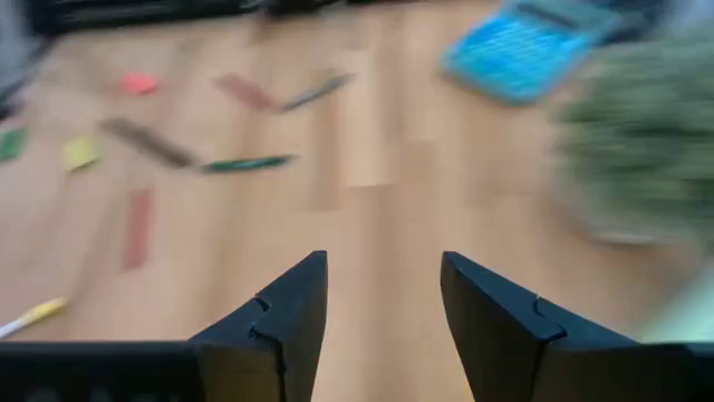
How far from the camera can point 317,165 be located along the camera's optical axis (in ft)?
1.165

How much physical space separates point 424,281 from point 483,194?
0.099 meters

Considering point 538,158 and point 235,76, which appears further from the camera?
point 235,76

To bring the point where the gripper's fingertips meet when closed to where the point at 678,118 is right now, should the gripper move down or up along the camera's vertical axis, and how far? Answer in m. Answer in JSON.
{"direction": "up", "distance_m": 0.064}

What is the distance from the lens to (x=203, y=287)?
297 mm

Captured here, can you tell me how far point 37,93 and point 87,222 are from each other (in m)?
0.250

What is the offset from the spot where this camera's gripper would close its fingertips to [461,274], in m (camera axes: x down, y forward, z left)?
(-0.001, -0.020, -0.016)

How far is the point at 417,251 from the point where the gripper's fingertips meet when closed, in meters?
0.194

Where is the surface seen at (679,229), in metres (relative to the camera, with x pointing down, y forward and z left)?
(0.016, 0.210, -0.191)

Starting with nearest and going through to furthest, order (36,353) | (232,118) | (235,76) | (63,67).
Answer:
1. (36,353)
2. (232,118)
3. (235,76)
4. (63,67)

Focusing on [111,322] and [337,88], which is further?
[337,88]

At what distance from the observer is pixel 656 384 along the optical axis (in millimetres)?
41

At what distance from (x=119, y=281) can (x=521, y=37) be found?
1.524 feet

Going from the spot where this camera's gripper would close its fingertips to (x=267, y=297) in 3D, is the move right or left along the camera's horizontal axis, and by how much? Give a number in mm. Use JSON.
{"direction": "left", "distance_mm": 28}

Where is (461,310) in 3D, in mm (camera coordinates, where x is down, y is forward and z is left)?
(27, 91, -27)

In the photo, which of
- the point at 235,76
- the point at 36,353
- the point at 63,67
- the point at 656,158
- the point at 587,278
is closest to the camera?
the point at 36,353

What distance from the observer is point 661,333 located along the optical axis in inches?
8.14

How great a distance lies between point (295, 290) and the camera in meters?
0.077

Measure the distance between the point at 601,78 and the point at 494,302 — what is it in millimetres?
227

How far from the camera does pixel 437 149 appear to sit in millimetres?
353

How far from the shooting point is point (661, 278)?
0.875 ft

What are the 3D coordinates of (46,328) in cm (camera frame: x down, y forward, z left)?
(10.1, 28.9, 24.8)

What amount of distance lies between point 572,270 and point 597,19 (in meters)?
0.301

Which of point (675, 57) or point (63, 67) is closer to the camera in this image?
point (675, 57)

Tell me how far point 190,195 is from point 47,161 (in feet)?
0.613

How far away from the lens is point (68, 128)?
419mm

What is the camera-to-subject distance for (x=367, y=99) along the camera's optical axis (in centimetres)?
40.0
